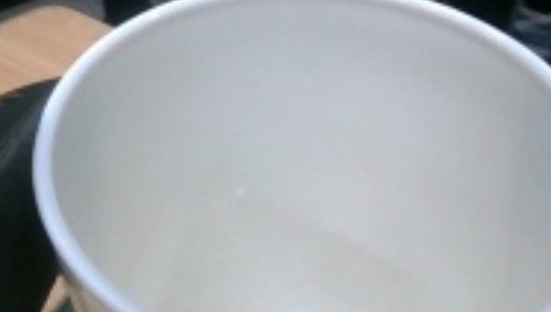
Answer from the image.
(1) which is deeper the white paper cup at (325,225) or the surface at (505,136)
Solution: The white paper cup at (325,225)
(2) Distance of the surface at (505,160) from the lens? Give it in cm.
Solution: Around 9.6 cm
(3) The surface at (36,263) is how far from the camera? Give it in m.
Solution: Around 0.083 m
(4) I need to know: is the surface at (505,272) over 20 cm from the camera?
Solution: No
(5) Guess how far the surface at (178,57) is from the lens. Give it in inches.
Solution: Around 3.9 in
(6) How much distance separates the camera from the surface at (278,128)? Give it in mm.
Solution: Around 124 mm
